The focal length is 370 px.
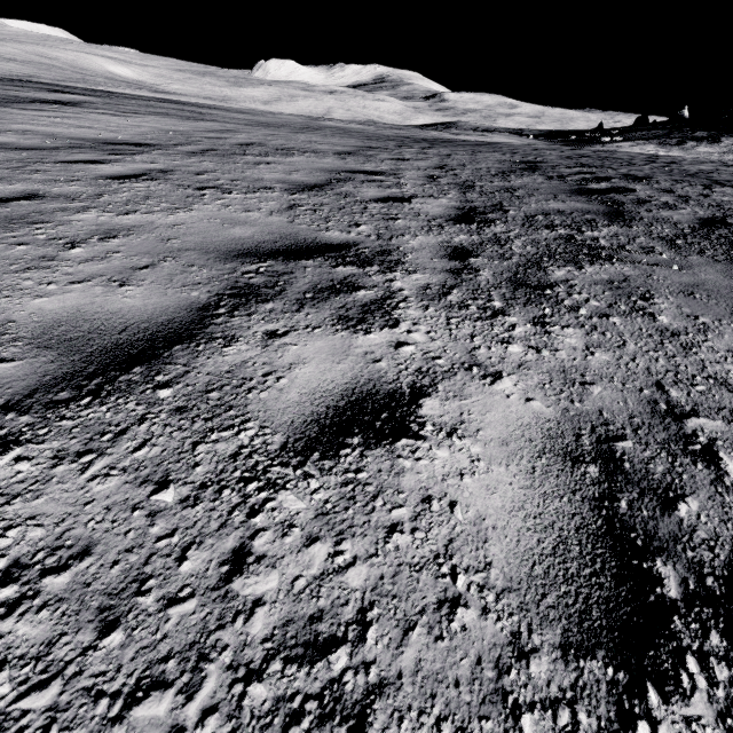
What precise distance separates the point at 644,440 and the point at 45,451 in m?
2.41

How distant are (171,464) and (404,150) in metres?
10.6

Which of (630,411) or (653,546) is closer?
(653,546)

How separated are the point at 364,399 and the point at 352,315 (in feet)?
2.41

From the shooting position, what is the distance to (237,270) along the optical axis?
8.51 feet

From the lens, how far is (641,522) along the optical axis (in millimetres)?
1344

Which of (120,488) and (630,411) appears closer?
(120,488)

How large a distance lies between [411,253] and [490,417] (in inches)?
78.5

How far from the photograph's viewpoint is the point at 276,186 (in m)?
4.85

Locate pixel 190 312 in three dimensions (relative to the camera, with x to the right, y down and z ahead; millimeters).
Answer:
(-1004, -311, 2094)

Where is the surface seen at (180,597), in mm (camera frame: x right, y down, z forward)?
(-506, 628, 997)

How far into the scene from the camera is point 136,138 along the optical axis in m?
7.06

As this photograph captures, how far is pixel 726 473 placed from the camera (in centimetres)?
153

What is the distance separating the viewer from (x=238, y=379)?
5.52ft

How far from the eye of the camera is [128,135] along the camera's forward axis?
7152 millimetres

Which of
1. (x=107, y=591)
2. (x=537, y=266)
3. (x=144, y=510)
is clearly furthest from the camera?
(x=537, y=266)

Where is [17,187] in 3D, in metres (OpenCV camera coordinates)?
(-3.49, -1.79, 3.67)

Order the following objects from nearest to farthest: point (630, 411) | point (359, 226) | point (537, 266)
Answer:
point (630, 411), point (537, 266), point (359, 226)

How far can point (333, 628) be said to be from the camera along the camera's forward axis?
982 mm

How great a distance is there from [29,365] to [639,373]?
303 cm

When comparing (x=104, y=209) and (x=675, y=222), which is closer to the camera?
(x=104, y=209)

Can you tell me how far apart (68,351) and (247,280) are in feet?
3.63

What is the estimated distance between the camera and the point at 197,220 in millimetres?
3393
